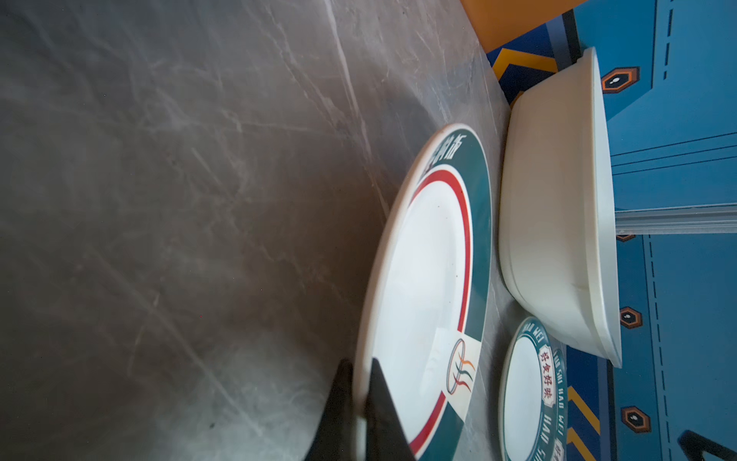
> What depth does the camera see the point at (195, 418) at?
9.1 cm.
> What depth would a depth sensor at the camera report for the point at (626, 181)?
54.0 cm.
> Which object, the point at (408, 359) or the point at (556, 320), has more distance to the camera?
The point at (556, 320).
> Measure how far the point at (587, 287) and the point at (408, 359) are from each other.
18.5 cm.
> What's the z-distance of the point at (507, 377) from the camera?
27.9 cm.
